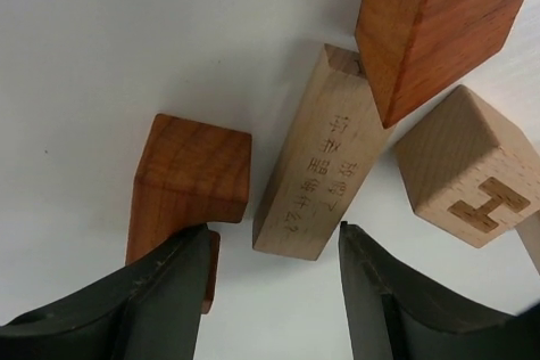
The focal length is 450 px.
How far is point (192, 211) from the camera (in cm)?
12.5
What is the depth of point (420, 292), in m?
0.085
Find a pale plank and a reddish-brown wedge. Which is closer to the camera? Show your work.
Pale plank: pixel (317, 171), depth ≈ 13.5 cm
Reddish-brown wedge: pixel (441, 5), depth ≈ 7.9 cm
Comparison: 7.9 < 13.5
Answer: reddish-brown wedge
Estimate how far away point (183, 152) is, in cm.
12.6
